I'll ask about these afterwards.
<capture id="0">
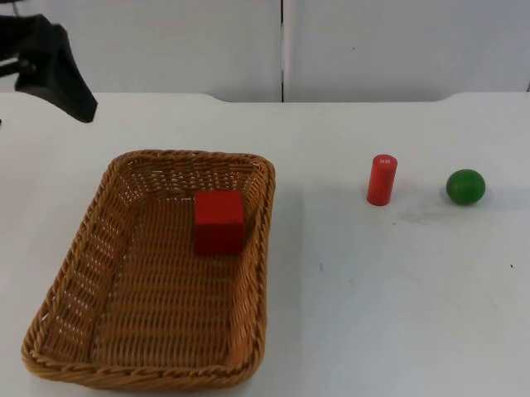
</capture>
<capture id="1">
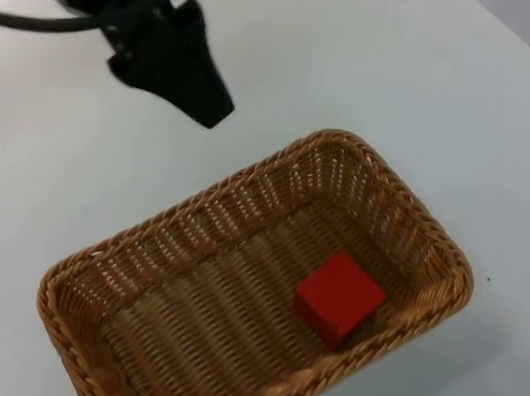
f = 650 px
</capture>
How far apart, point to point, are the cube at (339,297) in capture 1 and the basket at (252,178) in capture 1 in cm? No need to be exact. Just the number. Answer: 13
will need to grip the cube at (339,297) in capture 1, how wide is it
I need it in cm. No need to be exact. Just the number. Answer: 6
